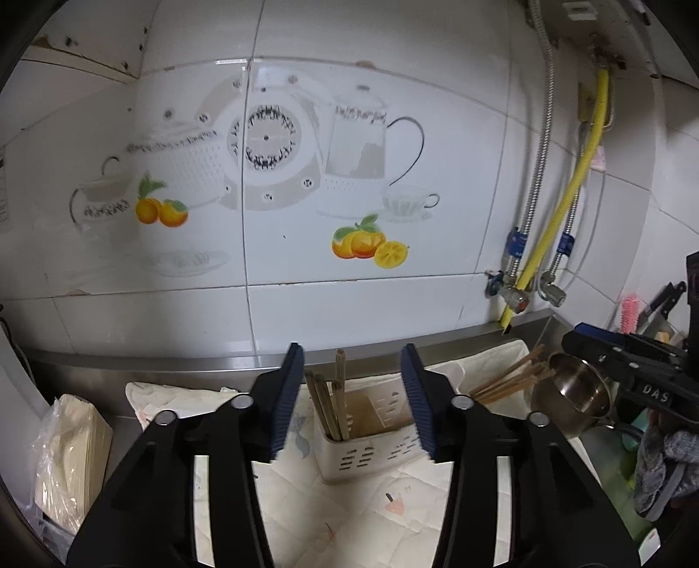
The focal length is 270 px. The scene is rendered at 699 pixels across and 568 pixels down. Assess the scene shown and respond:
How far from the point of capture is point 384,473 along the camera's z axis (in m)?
0.31

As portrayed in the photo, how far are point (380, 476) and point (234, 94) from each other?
489 millimetres

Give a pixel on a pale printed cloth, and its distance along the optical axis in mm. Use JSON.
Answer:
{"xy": [371, 511], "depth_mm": 253}

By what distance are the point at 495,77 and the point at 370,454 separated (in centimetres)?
50.3

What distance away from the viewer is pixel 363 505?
0.26 m

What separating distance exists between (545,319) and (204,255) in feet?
2.22

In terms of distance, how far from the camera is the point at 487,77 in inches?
9.65

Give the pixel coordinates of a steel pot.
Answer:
(576, 393)

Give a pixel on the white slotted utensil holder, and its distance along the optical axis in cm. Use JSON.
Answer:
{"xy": [364, 454], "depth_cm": 25.4}

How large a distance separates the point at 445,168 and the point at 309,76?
192 mm

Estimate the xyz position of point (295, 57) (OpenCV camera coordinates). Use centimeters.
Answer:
(-5.5, -22.2, 19.1)

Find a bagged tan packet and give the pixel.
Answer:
(70, 450)

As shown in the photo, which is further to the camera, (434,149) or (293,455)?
(293,455)

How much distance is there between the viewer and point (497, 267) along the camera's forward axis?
407 mm

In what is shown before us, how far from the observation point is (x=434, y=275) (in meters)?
0.37

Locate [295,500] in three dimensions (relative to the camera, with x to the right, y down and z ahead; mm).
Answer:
(-73, 281, 258)

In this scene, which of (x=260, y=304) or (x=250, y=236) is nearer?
(x=250, y=236)

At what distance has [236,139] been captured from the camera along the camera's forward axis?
0.716 ft

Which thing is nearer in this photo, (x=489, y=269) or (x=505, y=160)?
(x=505, y=160)

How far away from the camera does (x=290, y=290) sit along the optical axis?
31.8 centimetres

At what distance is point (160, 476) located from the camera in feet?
0.14
